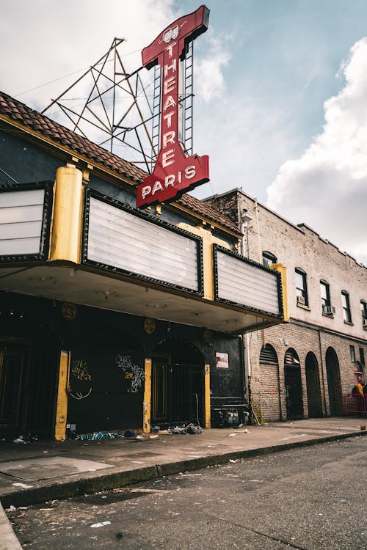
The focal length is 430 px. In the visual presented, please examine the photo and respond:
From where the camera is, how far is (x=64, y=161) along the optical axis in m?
10.7

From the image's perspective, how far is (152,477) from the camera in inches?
258

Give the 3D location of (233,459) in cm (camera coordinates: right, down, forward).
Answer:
(98, 359, 831)

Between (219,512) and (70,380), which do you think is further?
(70,380)

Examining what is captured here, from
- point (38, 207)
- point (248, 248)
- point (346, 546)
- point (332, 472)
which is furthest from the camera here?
point (248, 248)

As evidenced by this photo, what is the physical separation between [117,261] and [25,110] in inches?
193

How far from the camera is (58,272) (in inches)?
342

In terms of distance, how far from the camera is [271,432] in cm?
1268

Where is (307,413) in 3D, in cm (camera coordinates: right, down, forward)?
(550, 615, 1889)

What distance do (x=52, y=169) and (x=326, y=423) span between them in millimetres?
13415

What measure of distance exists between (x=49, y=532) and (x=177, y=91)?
1054 centimetres

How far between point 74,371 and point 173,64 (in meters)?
8.68

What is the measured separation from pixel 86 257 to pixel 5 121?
3.99 m

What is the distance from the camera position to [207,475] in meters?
6.77

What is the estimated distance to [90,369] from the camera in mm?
11086

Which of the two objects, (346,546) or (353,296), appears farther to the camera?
(353,296)

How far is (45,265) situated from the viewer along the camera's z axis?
8062 mm

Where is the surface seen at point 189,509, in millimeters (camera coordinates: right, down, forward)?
(68, 2563, 4668)

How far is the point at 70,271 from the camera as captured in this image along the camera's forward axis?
8602 millimetres

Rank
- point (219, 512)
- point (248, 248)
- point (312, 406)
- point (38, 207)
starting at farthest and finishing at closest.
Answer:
point (312, 406) > point (248, 248) > point (38, 207) > point (219, 512)

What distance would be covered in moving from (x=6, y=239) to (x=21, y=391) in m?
4.25

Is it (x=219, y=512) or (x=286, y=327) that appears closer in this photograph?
(x=219, y=512)

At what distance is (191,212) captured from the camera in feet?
46.7
